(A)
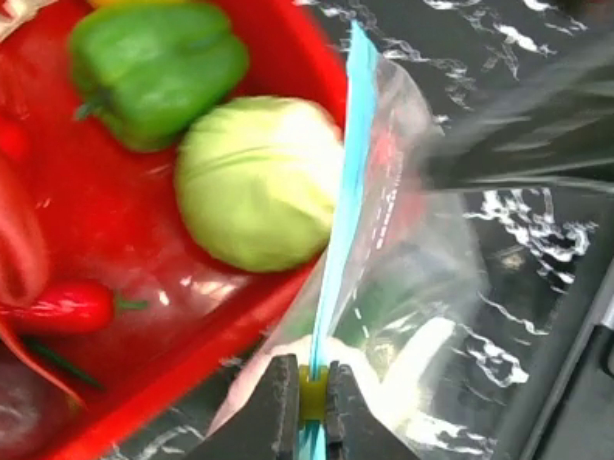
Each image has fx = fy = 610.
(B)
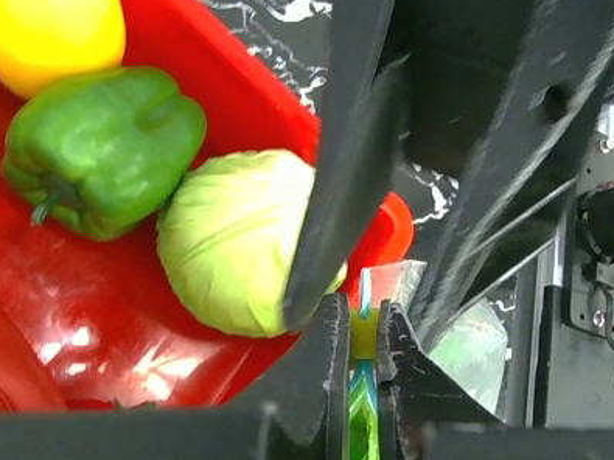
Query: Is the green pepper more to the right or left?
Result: left
